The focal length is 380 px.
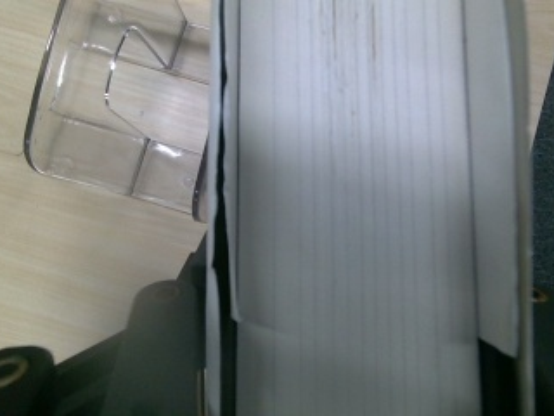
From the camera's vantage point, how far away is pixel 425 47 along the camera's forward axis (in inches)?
2.62

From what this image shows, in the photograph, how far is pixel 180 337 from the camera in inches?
2.49

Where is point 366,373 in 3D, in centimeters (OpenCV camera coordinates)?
(1.6, 2.9, 6.5)

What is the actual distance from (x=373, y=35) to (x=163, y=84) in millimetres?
258

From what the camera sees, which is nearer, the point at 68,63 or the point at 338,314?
the point at 338,314

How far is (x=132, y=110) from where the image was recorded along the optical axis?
295 millimetres

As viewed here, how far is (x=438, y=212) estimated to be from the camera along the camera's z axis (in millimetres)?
65

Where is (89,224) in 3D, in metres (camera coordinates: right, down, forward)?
(-0.145, 0.013, 0.294)

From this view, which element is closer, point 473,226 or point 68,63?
point 473,226

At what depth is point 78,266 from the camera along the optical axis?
0.29m

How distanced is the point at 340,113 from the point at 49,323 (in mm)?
312

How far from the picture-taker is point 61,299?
294mm

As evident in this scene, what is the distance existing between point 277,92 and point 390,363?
0.05 m

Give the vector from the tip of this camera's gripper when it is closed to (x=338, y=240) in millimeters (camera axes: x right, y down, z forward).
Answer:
(-1, -1, -46)

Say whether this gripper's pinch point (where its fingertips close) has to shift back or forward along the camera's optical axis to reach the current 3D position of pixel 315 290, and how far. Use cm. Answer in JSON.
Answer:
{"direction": "back", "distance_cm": 4.6}

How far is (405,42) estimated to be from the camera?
0.07 meters

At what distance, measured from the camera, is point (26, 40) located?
0.987 feet

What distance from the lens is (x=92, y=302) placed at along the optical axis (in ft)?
0.96

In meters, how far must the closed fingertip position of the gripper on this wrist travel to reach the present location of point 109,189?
0.23

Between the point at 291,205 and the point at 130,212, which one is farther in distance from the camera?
the point at 130,212

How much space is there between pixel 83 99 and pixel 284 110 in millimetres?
283

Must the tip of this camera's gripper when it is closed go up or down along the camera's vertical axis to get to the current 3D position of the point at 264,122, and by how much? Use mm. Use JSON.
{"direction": "up", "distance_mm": 22}

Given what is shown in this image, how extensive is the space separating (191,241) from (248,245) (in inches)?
9.05

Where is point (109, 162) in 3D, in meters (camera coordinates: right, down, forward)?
(-0.129, -0.036, 0.295)

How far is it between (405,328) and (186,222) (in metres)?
0.24
